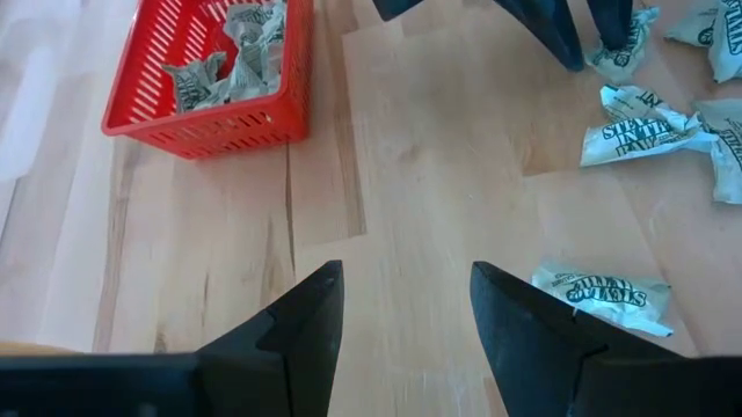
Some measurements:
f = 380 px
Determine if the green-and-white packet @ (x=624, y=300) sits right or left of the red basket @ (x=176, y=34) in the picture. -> right
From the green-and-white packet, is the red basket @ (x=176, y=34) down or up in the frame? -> up
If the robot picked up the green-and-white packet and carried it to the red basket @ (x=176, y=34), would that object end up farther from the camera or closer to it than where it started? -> farther
